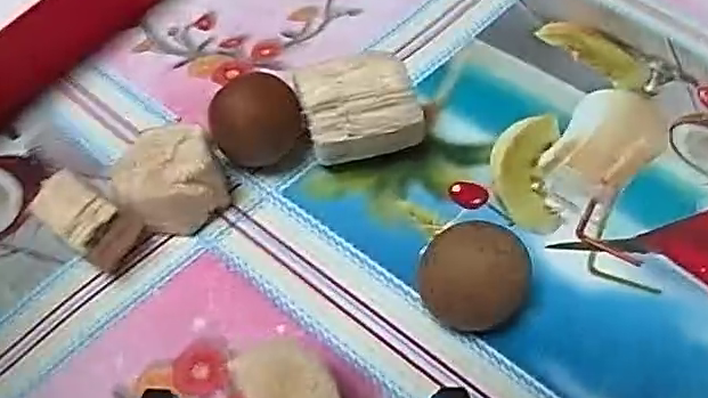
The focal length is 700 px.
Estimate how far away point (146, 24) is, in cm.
21.7
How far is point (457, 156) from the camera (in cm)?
17.2
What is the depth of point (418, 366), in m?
0.139
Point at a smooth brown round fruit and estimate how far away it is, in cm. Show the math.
Pixel: (475, 266)
Opposite edges: (416, 276), (530, 276)
Size in the image = 530 - 416 = 114 px
True size ~ 2.3 cm
Depth = focal length * true size / size in the image = 700 * 2.3 / 114 = 14.1 cm
